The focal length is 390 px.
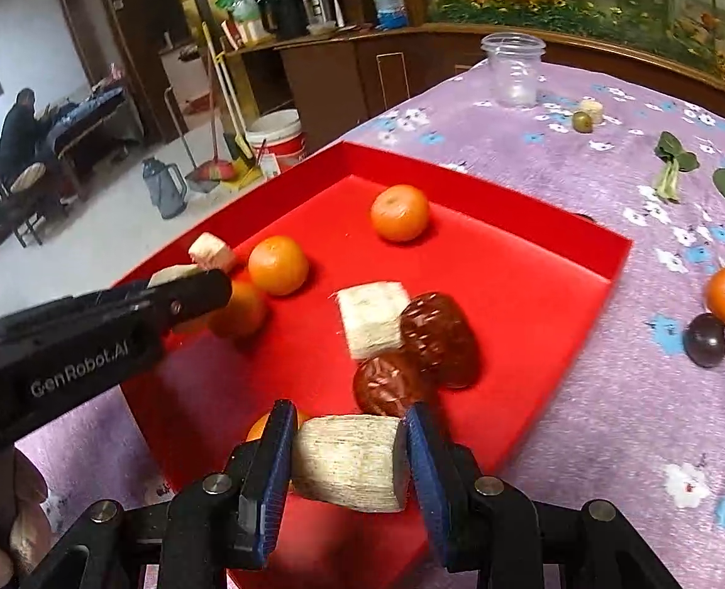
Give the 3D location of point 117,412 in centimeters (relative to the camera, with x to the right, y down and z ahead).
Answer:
(-14.3, 6.7, 18.4)

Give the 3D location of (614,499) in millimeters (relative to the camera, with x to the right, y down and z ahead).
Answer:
(105, 82, 117)

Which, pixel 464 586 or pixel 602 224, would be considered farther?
pixel 602 224

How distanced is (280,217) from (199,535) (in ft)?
0.854

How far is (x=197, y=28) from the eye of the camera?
5.425 feet

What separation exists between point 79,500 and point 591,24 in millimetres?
1504

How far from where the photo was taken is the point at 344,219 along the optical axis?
0.278m

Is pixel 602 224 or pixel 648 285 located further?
pixel 602 224

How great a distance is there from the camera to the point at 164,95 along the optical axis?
294.5cm

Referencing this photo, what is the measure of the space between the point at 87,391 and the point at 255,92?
7.175ft

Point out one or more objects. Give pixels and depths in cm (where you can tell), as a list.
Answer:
- small green fruit (581, 121): 33.1 cm
- clear plastic cup (514, 69)
- red tray (574, 280): 20.1 cm

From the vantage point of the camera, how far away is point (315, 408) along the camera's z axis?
172mm

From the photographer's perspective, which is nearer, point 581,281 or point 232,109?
point 581,281

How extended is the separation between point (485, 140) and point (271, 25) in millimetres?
1484

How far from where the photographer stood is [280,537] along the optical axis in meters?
0.130

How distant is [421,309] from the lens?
0.497 ft

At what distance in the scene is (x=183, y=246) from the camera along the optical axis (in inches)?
9.64

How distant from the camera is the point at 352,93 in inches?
55.21
